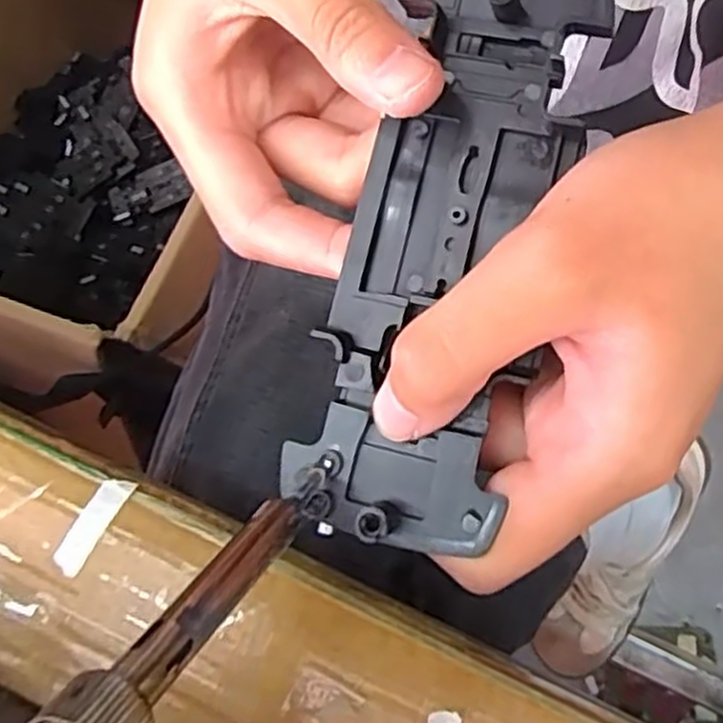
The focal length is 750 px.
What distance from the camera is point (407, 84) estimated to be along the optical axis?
0.475ft

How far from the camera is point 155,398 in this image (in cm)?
62.3

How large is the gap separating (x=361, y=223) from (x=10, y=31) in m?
0.94

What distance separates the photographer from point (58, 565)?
0.17 m

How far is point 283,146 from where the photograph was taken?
18.4 centimetres

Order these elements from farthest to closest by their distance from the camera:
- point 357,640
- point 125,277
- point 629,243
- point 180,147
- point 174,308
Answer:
point 125,277, point 174,308, point 180,147, point 357,640, point 629,243

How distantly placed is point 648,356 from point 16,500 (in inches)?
5.06

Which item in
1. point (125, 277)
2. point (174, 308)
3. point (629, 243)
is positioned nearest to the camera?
point (629, 243)

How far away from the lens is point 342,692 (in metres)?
0.15

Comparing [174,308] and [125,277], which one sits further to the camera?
[125,277]

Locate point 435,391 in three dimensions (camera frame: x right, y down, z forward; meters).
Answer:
(0.014, 0.005, 0.141)

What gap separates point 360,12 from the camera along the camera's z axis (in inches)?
5.87

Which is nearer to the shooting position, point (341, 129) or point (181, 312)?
point (341, 129)

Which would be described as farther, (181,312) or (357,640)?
(181,312)

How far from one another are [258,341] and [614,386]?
266mm

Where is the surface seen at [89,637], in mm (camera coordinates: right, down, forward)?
(-49, 50, 163)

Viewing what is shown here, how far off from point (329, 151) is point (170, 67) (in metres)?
0.04

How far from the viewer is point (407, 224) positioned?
0.546 ft

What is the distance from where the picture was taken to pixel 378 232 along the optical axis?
0.550 feet

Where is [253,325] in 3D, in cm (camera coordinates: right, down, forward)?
(-5.0, -2.1, 38.7)

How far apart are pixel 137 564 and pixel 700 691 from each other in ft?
2.20

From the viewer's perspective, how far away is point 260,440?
0.37 meters

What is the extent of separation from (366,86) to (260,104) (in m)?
0.04
